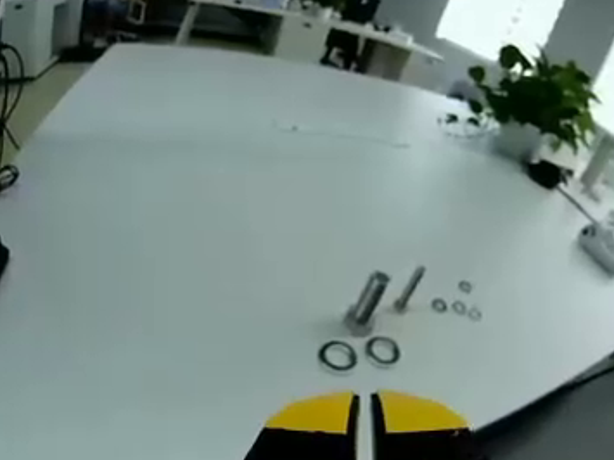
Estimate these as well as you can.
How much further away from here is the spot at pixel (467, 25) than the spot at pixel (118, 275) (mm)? Depth difference is 3131 mm.
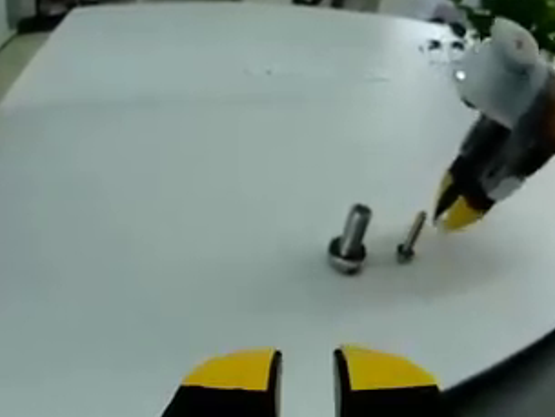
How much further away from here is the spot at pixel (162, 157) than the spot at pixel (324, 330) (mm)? Depth difference is 148 mm.
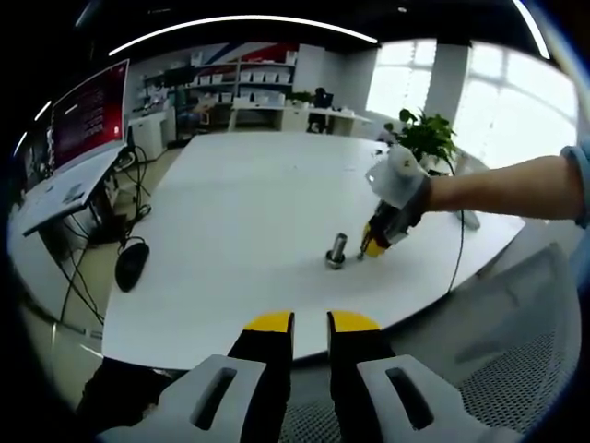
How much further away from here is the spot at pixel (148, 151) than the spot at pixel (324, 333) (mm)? Depth difference is 1956 mm.
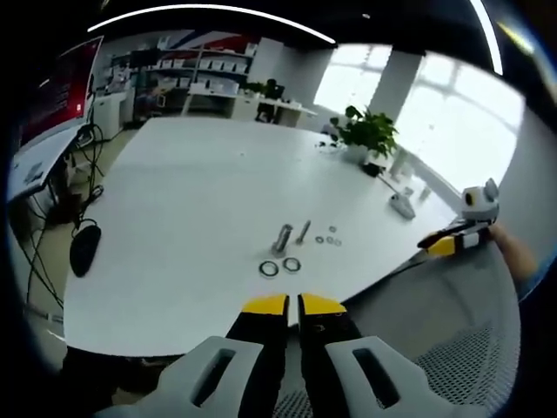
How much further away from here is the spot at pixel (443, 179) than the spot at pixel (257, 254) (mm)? Depth difference is 1479 mm.
